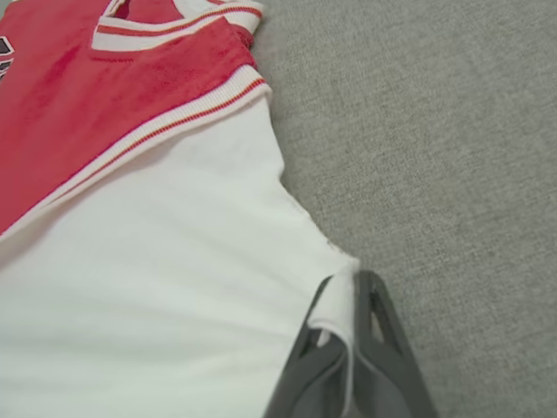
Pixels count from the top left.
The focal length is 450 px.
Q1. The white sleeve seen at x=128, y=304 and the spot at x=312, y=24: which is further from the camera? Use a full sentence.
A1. Of the white sleeve seen at x=128, y=304 and the spot at x=312, y=24, the more remote from the camera is the spot at x=312, y=24.

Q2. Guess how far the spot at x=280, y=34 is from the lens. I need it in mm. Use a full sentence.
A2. Looking through the camera, the spot at x=280, y=34 is about 199 millimeters away.

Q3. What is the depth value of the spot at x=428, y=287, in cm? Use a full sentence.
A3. The spot at x=428, y=287 is at a depth of 11 centimeters.

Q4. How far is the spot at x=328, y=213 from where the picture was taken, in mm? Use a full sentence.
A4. In this image, the depth of the spot at x=328, y=213 is roughly 131 millimeters.

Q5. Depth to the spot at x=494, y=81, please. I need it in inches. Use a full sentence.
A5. In this image, the depth of the spot at x=494, y=81 is roughly 5 inches.

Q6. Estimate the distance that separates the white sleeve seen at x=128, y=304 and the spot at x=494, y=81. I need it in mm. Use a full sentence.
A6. The segment joining the white sleeve seen at x=128, y=304 and the spot at x=494, y=81 has a length of 128 millimeters.

